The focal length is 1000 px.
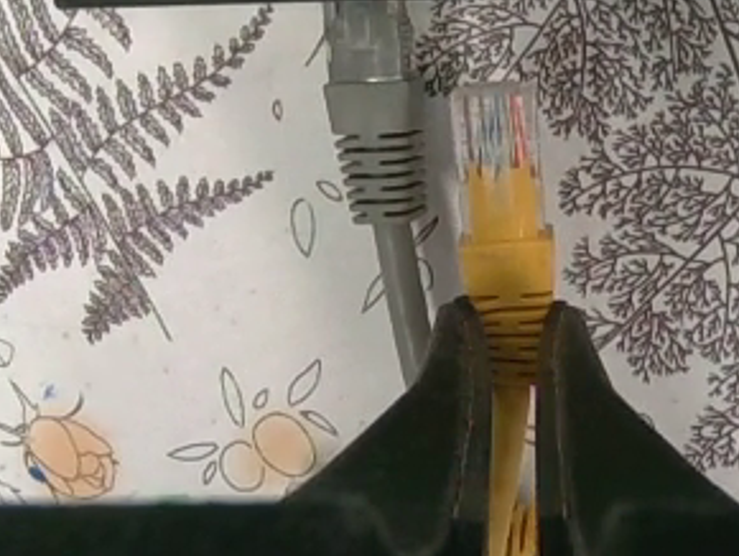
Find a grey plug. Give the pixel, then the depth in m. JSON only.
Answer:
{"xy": [373, 126], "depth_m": 0.148}

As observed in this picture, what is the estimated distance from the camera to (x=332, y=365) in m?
0.180

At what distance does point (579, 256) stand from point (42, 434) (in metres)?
0.110

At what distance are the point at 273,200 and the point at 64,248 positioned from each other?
0.042m

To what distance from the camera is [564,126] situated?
0.155 metres

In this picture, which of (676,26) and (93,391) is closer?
(676,26)

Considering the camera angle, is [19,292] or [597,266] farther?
[19,292]

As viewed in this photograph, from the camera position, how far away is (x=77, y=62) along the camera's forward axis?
18.0 centimetres

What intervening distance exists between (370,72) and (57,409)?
0.097 meters

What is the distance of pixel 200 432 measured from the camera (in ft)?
0.633

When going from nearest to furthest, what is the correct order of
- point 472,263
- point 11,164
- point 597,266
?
1. point 472,263
2. point 597,266
3. point 11,164

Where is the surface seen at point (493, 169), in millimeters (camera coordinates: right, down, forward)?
(17, -15, 136)

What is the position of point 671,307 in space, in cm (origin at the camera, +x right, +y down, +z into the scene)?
(4.9, 0.5, 15.8)

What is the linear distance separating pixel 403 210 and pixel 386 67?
21 mm

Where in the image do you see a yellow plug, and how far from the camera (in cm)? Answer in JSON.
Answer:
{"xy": [503, 215], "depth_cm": 13.7}

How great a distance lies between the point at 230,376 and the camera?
0.188 m

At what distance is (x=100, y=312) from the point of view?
0.192 m

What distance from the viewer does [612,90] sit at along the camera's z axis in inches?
5.95

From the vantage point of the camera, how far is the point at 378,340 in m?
0.176
